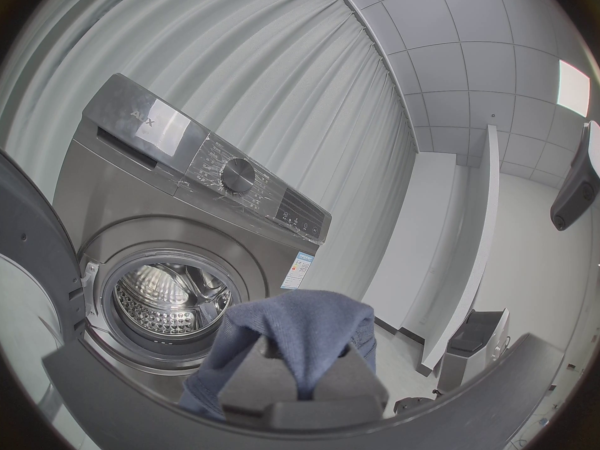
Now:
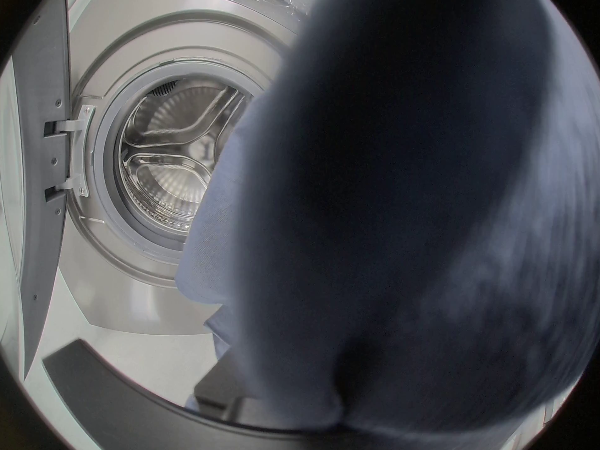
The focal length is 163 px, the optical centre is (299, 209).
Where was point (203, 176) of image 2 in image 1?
[174, 277]
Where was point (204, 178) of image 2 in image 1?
[175, 278]
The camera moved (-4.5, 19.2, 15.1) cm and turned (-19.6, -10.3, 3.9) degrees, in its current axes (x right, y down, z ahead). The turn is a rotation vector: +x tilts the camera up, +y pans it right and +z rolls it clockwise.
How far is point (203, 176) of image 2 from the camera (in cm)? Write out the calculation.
In image 1: (174, 277)
Lens distortion: too large to triangulate
Estimated depth: about 46.5 cm
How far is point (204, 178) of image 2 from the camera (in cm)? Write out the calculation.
In image 1: (175, 278)
Lens distortion: too large to triangulate
Estimated depth: about 47.1 cm
